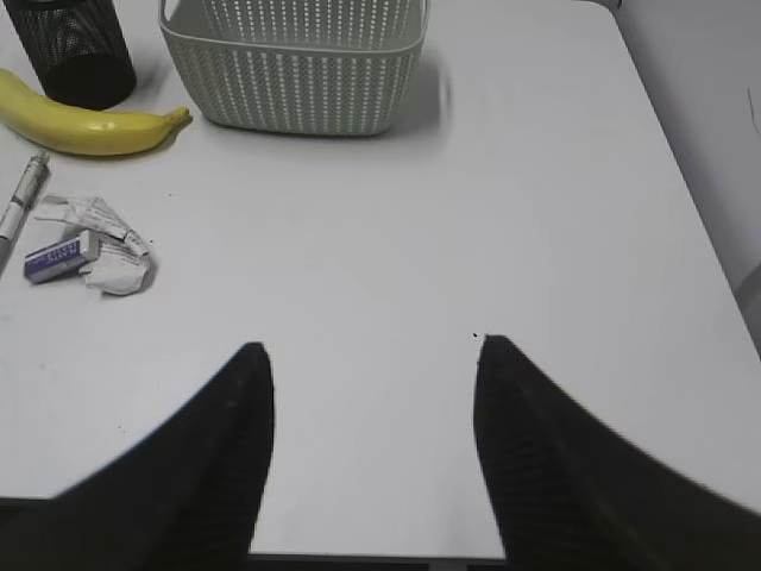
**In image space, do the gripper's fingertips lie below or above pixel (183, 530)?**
above

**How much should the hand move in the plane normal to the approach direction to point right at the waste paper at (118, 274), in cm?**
left 17.0 centimetres, down 9.7 centimetres

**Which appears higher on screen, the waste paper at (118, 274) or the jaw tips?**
the waste paper at (118, 274)

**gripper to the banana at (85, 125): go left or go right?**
left

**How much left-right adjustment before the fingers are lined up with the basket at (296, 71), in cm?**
left 5.3 centimetres

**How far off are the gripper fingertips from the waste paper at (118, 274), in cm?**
about 32.8 centimetres

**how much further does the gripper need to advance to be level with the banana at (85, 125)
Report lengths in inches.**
about 14.1 inches

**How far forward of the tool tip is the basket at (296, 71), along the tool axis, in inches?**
about 13.9 inches

